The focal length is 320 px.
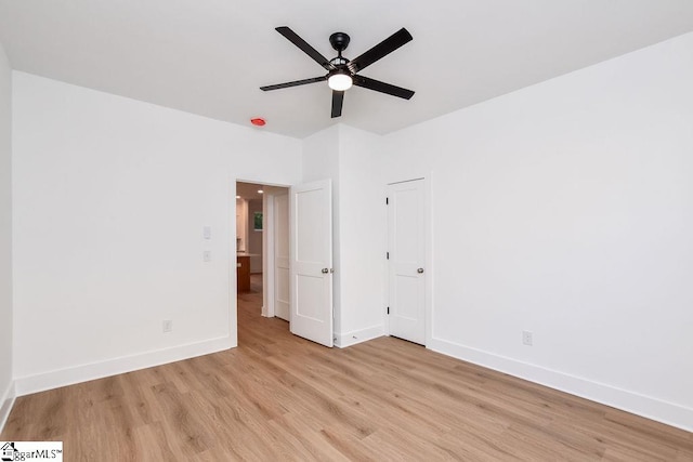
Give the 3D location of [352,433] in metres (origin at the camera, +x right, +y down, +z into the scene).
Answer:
(0.04, 1.36, 2.16)

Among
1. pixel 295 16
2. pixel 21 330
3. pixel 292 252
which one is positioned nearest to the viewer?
pixel 295 16

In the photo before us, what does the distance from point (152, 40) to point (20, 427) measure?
2.84 meters

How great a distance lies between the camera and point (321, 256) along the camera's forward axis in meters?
3.97

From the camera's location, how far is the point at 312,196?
4082 mm

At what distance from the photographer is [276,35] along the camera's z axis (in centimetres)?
220

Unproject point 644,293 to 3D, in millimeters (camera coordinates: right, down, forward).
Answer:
(2215, 466, 2383)

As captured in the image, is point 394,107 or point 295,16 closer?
point 295,16

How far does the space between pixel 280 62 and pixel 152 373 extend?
3099mm

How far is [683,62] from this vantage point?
2.25 metres

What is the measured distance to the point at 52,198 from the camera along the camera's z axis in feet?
9.31

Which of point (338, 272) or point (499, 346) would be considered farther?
point (338, 272)

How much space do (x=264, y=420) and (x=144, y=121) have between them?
120 inches

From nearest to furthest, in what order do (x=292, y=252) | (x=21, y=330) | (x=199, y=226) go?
1. (x=21, y=330)
2. (x=199, y=226)
3. (x=292, y=252)

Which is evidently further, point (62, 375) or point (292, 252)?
point (292, 252)

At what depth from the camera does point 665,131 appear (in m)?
2.32

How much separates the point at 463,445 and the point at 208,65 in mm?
3330

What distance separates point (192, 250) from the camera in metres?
3.58

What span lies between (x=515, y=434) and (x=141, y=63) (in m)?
3.91

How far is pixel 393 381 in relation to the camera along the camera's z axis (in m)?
2.94

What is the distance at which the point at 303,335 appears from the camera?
4.22 metres

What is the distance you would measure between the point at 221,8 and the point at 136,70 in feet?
4.05

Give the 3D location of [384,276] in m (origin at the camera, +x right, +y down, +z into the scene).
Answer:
(0.52, 0.62, 4.34)
